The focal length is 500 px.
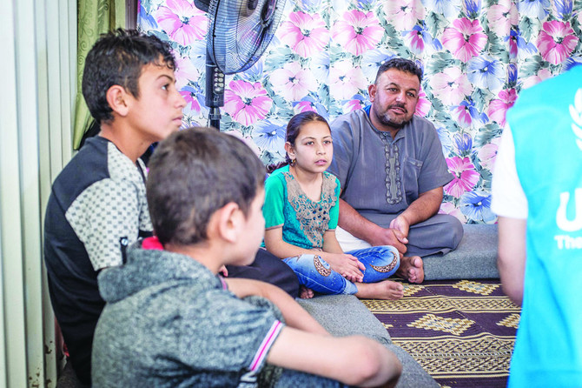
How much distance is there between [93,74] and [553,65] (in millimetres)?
3593

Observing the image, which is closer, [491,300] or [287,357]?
[287,357]

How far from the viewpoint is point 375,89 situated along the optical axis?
312 cm

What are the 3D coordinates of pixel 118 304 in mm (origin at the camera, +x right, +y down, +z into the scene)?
(-301, 193, 865)

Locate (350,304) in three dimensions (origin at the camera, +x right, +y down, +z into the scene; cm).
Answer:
(26, 48, 215)

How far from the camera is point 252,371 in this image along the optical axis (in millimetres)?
840

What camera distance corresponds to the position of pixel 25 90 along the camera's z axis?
4.53 feet

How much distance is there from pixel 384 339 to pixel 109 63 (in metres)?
1.29

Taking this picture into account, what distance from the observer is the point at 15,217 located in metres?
1.34

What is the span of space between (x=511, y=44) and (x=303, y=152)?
2247mm

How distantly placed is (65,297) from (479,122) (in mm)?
3250

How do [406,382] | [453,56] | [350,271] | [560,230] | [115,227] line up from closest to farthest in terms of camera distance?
1. [560,230]
2. [115,227]
3. [406,382]
4. [350,271]
5. [453,56]

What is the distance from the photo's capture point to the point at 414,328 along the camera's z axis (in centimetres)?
204

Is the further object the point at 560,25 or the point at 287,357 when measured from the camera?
the point at 560,25

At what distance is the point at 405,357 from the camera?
1.64 metres

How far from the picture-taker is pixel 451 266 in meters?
2.82

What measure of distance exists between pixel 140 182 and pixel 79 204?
0.15 meters

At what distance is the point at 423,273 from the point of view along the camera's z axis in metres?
2.73

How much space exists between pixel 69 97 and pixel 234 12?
691mm

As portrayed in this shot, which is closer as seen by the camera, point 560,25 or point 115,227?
point 115,227

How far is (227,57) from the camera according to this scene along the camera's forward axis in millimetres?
2076

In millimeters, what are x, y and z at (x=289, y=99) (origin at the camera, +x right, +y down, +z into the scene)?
(-9, -625, 3291)

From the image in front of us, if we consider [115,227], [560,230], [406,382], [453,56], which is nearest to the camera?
[560,230]
